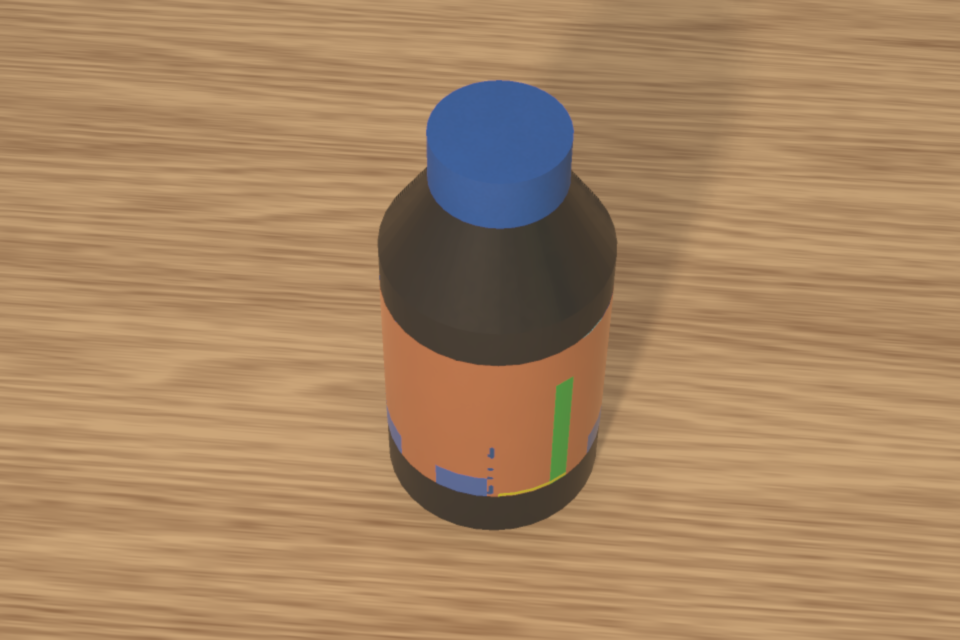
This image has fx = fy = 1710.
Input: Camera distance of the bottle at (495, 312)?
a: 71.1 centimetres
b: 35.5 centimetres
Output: b: 35.5 centimetres
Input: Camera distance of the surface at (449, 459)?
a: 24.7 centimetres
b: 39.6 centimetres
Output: b: 39.6 centimetres
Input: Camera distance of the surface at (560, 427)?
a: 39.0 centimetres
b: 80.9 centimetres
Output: a: 39.0 centimetres
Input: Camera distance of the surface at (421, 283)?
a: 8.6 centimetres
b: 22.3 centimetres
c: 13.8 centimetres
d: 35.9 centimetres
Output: d: 35.9 centimetres
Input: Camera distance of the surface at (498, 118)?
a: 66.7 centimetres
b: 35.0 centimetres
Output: b: 35.0 centimetres
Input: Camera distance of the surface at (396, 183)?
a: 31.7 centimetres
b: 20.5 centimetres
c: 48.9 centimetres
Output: c: 48.9 centimetres
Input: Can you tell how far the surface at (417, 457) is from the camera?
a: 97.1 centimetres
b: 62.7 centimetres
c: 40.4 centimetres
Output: c: 40.4 centimetres
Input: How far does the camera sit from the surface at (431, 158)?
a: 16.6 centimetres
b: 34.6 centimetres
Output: b: 34.6 centimetres
